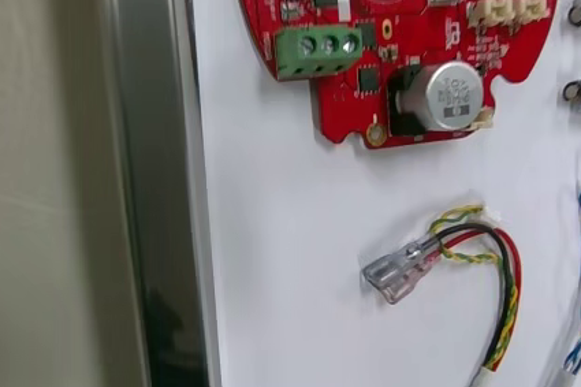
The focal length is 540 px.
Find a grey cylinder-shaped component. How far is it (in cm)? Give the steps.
Pixel: (450, 97)
Endpoints: (397, 95), (483, 95)
Apparent size = 483 - 397 = 86 px
Real size ≈ 2.0 cm
Depth = focal length · real size / apparent size = 540 · 2.0 / 86 = 12.6 cm
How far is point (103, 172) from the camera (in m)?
0.114
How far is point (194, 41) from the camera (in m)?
0.117
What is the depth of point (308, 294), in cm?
14.3
